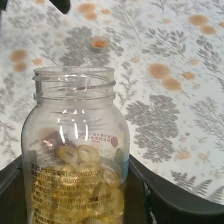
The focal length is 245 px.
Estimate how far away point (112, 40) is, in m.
0.529
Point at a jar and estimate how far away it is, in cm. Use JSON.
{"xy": [75, 179], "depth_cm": 9.8}
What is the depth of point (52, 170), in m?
0.100
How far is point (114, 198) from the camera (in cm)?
10.7
